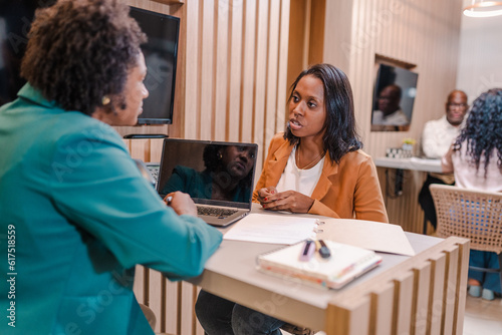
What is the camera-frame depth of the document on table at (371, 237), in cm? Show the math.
Edges: (315, 229), (410, 244)
Actual span across the view ≈ 28.6 cm
Span in the image = √((410 - 315)² + (244 - 229)²) = 96 px
Focal length ≈ 430 px
Depth = focal length × actual span / span in the image = 430 × 28.6 / 96 = 128.1 cm
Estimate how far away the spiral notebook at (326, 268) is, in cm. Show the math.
Edges: (257, 264), (381, 258)
Actual span across the view ≈ 27.9 cm
Span in the image = √((381 - 257)² + (264 - 258)²) = 124 px
Depth = focal length × actual span / span in the image = 430 × 27.9 / 124 = 96.8 cm
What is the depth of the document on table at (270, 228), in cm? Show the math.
Edges: (230, 228), (314, 235)
Actual span across the view ≈ 25.8 cm
Span in the image = √((314 - 230)² + (235 - 228)²) = 84 px
Depth = focal length × actual span / span in the image = 430 × 25.8 / 84 = 132.1 cm
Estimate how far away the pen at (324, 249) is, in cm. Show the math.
Edges: (317, 241), (328, 258)
Actual span across the view ≈ 4.8 cm
Span in the image = √((328 - 317)² + (258 - 241)²) = 20 px
Depth = focal length × actual span / span in the image = 430 × 4.8 / 20 = 103.2 cm
